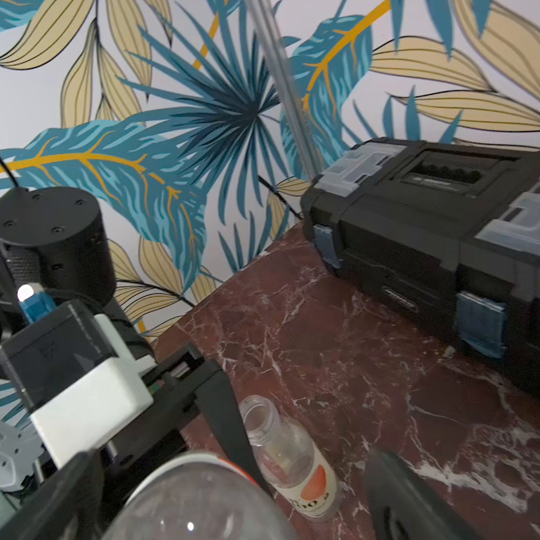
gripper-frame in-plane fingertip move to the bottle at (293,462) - right: 60 millimetres, down: 213 millimetres
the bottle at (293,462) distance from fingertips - 271 millimetres
